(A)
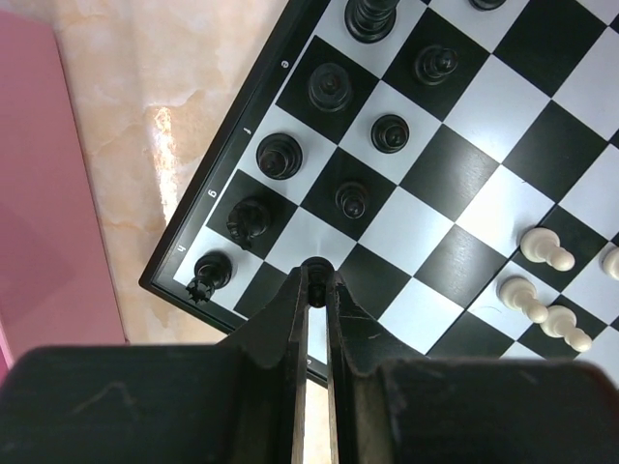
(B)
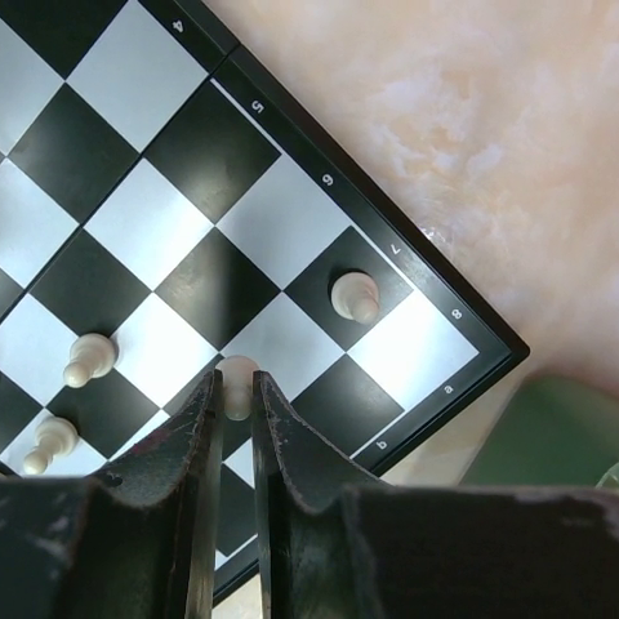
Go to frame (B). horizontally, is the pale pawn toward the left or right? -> left
